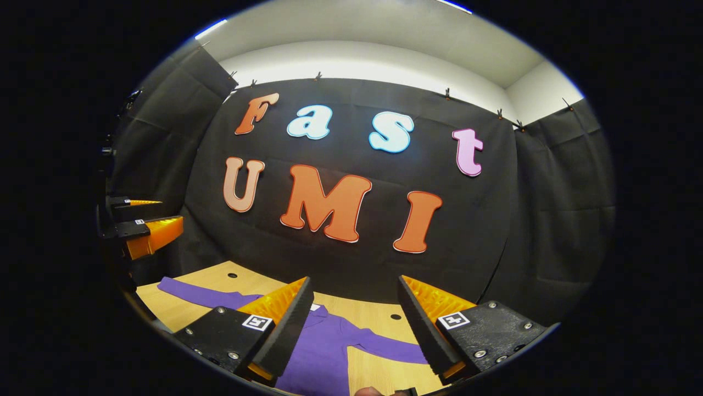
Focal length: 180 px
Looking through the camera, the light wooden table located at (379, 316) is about 67 cm away.
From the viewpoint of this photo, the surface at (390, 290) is 79 cm away.
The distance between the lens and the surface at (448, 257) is 73 cm.
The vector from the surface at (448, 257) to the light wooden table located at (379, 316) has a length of 47 cm.
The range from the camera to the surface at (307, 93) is 77 cm.
